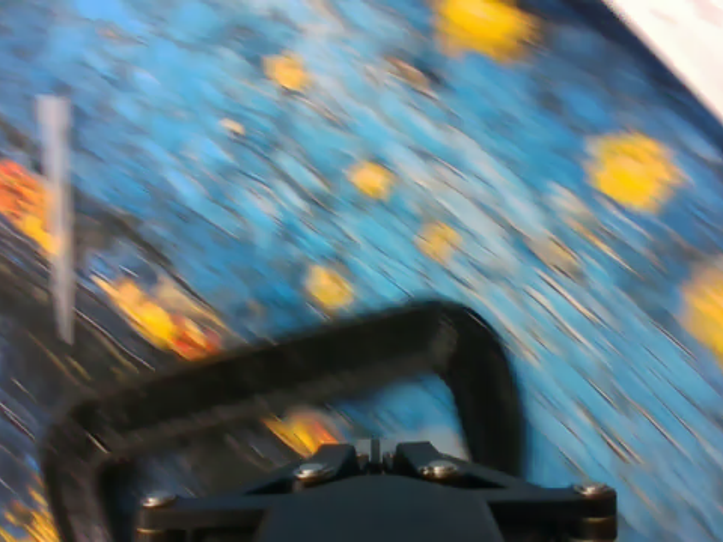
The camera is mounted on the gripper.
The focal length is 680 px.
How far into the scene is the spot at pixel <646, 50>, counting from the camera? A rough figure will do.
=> I'd estimate 37 centimetres.
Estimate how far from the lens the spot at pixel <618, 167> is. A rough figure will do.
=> Roughly 37 centimetres.
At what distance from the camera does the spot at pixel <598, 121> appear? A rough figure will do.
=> The depth is 37 centimetres.
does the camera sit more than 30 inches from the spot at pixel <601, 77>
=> no
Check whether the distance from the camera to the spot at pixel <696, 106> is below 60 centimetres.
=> yes
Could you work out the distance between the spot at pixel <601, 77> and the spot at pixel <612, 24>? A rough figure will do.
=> Just about 3 centimetres.
